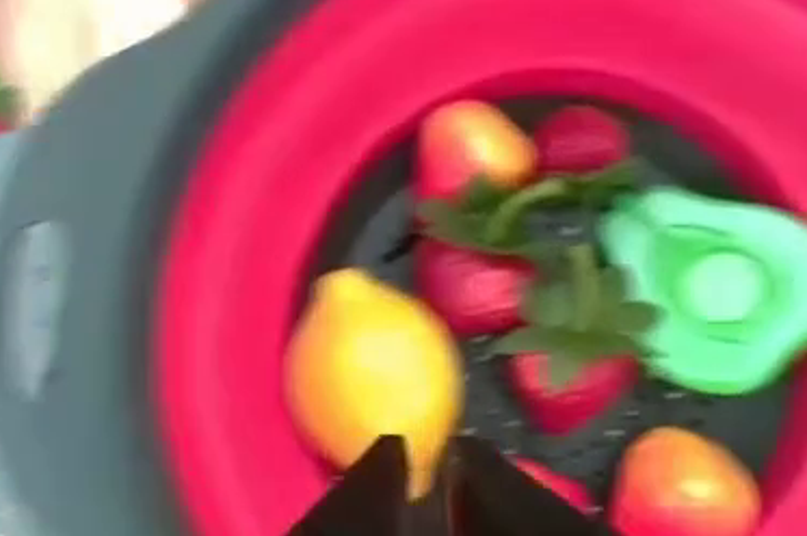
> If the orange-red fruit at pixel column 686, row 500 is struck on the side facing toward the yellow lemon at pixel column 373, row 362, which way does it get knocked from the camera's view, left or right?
Right.
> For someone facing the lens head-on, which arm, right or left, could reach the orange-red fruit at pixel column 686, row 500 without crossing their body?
Left.
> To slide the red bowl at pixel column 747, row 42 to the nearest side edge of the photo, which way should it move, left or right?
Right.
